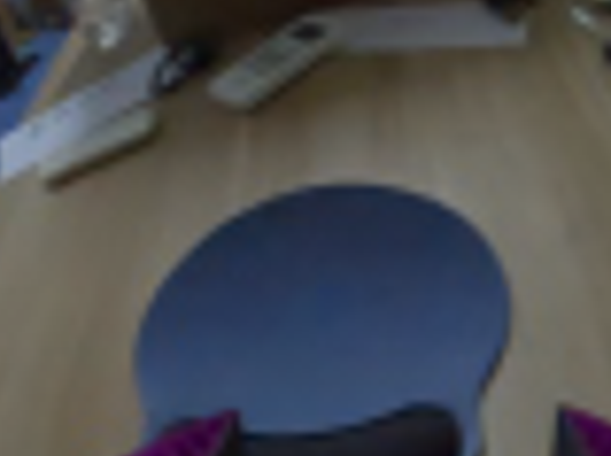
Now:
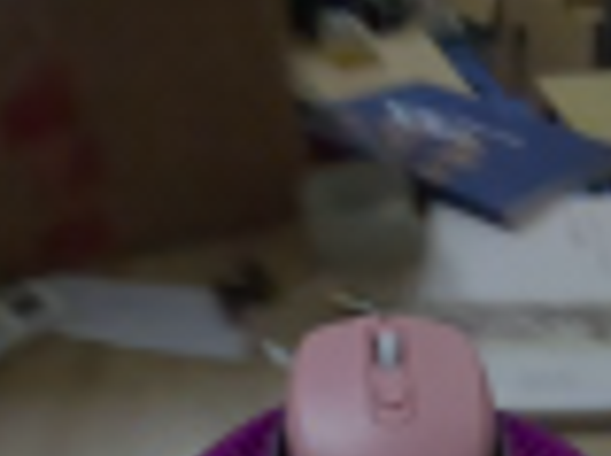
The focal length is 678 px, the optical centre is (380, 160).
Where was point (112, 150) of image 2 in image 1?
out of view
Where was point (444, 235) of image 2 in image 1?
out of view
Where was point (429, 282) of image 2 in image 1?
out of view
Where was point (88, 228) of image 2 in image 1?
out of view
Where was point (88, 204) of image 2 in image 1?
out of view
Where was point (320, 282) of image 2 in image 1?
out of view
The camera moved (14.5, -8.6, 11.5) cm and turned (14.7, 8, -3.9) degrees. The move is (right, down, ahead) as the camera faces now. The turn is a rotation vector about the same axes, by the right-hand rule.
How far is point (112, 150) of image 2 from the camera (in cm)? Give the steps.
In image 1: out of view, so can't triangulate
Depth by eye ~ 53.8 cm
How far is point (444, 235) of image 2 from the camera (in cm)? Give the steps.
In image 1: out of view, so can't triangulate
Depth by eye ~ 54.8 cm
